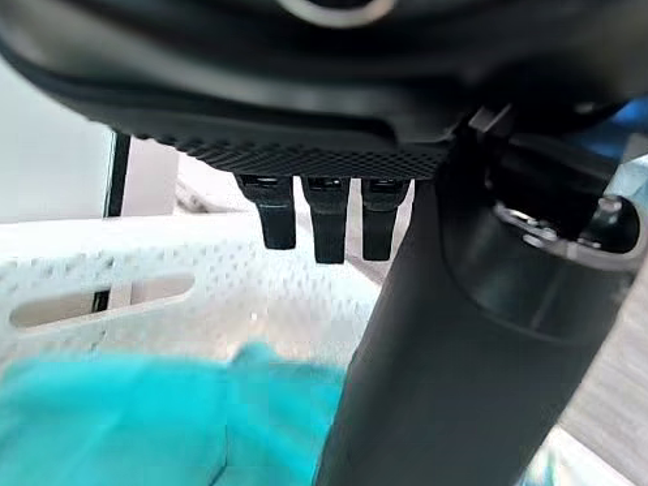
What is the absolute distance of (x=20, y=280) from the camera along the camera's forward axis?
0.679 ft

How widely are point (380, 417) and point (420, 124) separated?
0.199 ft

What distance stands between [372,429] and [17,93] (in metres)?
0.213

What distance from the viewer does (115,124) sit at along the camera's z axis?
0.070 m

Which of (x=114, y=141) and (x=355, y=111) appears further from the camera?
(x=114, y=141)

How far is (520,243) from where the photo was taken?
0.200 ft

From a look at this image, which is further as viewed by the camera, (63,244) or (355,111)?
(63,244)

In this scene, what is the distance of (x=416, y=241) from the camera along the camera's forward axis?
73 millimetres

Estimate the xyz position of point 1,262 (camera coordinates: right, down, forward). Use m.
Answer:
(-0.146, 0.009, 0.199)

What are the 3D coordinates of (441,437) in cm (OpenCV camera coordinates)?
(2.4, 4.1, 7.9)

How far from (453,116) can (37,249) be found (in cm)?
21.7

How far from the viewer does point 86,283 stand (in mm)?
227

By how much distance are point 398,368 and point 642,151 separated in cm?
5.8

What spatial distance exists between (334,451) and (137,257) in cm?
18.5

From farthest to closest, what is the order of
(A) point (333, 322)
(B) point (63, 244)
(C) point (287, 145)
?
(A) point (333, 322) → (B) point (63, 244) → (C) point (287, 145)

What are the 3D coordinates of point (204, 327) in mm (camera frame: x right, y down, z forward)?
(-86, 62, 298)

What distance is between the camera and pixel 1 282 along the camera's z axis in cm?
20.3

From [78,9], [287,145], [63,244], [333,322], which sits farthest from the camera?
[333,322]

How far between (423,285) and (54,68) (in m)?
0.064

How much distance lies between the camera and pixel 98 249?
22.5 cm

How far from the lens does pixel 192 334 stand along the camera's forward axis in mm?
293

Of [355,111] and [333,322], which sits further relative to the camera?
[333,322]

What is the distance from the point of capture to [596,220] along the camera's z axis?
0.061 m
